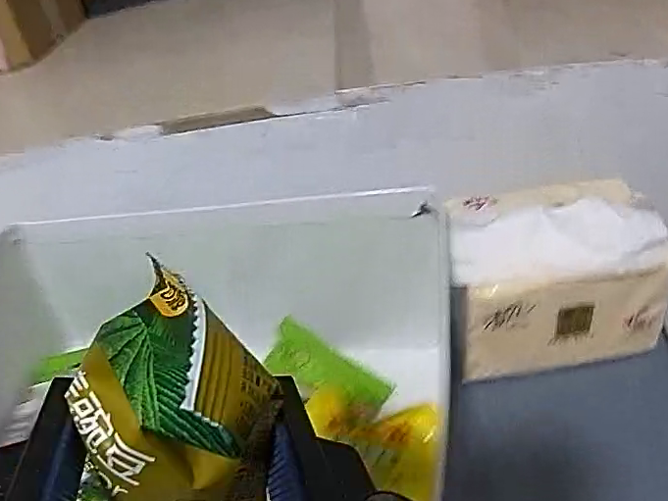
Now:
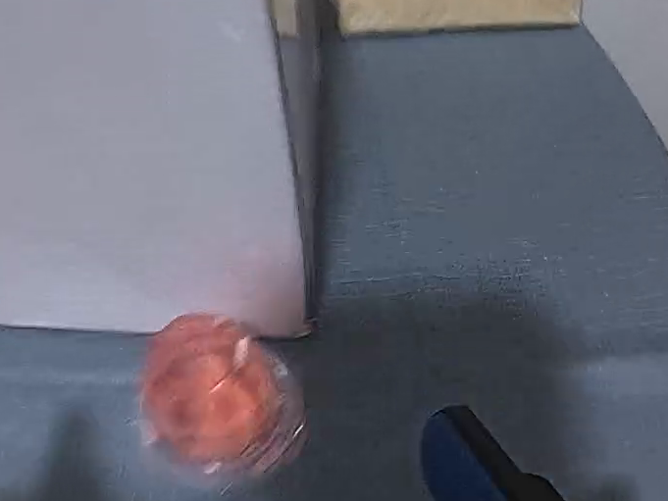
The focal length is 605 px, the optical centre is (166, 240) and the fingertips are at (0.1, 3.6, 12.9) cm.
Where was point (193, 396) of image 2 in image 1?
out of view
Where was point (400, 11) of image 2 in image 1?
[513, 363]
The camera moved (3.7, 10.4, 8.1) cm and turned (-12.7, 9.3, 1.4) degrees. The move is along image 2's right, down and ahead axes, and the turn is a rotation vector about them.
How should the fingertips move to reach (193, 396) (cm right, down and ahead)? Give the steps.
In image 1: out of view, so can't triangulate
Depth ≈ 13.6 cm
Right of the camera = (x − centre x) × depth / focal length = (193 − 166) × 13.6 / 605 = 0.6 cm
Down from the camera = (y − centre y) × depth / focal length = (396 − 240) × 13.6 / 605 = 3.5 cm
Offset = (right, down, depth) − fingertips = (0.6, 3.5, 13.6) − (0.1, 3.6, 12.9) = (0.5, -0.1, 0.7) cm
Between the fingers? maybe
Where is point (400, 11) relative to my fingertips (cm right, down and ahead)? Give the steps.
In image 1: (513, 363)
Lens distortion: too large to triangulate
Depth ≈ 25.8 cm
Right of the camera ≈ 11.2 cm
Down from the camera ≈ -10.9 cm
Offset = (right, down, depth) − fingertips = (11.2, -10.9, 25.8) − (0.1, 3.6, 12.9) = (11.1, -14.5, 12.9) cm
Between the fingers? no
